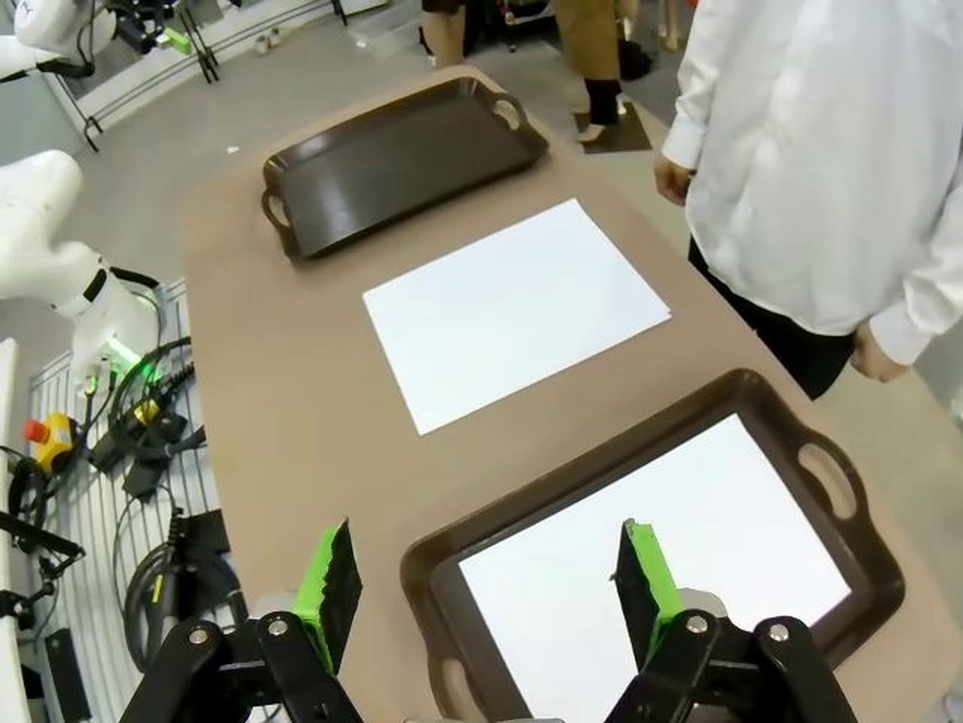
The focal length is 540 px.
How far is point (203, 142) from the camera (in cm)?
274.8
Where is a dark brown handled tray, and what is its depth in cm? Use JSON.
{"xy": [449, 618], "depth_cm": 44.0}
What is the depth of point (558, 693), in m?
0.393
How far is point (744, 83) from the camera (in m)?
0.519
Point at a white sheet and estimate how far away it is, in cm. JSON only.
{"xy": [533, 300], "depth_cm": 60.3}
